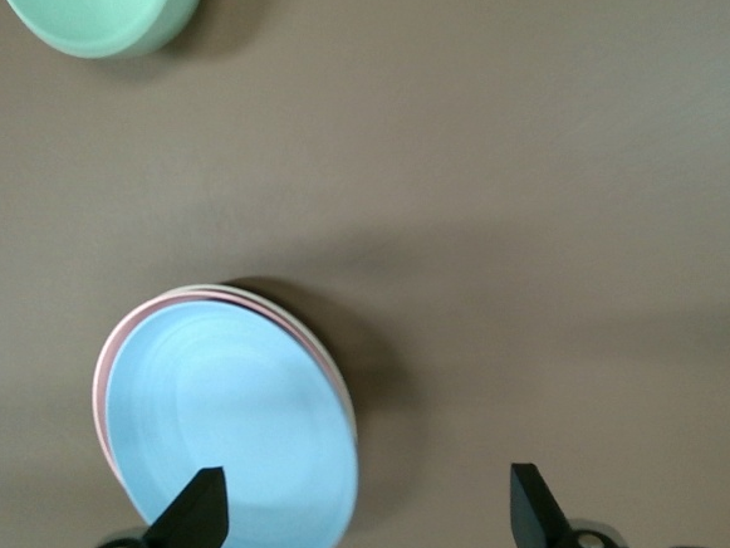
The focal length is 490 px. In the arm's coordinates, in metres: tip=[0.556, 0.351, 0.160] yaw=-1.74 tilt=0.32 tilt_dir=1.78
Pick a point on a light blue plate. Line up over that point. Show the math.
Light blue plate: at (212, 386)
Spot straight below the gripper: (455, 333)
Offset right in the picture ≈ -0.160 m
Offset up in the picture ≈ -0.037 m
Picture right, in the arm's axes = (cos(yaw), sin(yaw)) = (cos(-1.74), sin(-1.74)) = (-0.168, -0.986)
Picture up, in the arm's axes = (-sin(yaw), cos(yaw)) = (0.986, -0.168)
Move = offset right × picture right + offset up × picture up = -0.160 × (-0.168, -0.986) + (-0.037) × (0.986, -0.168) = (-0.010, 0.164) m
Goal = tip + move = (0.556, 0.351) + (-0.010, 0.164) = (0.546, 0.515) m
Distance to move = √((-0.010)² + 0.164²) = 0.164 m
Lined up already (within 0.02 m)? 0.164 ≥ 0.02, so no
